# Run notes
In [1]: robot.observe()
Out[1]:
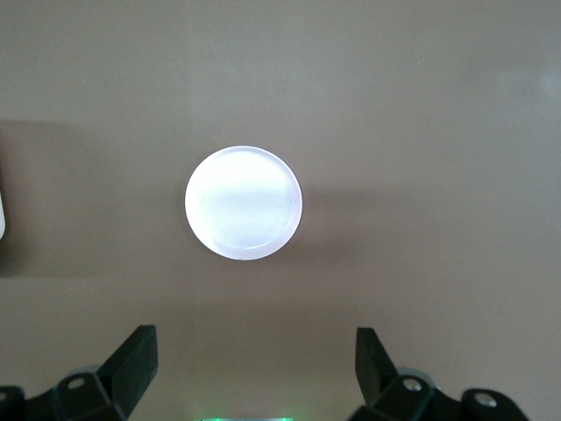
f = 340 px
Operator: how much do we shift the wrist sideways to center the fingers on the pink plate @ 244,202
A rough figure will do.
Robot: Left 48 millimetres
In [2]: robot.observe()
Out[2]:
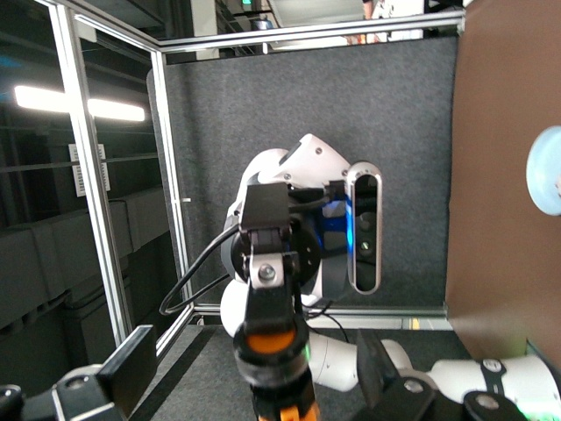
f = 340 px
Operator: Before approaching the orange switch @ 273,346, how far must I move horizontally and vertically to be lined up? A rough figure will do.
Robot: Right 6 millimetres / down 10 millimetres
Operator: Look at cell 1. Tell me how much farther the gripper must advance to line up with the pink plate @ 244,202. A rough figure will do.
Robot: Around 397 millimetres
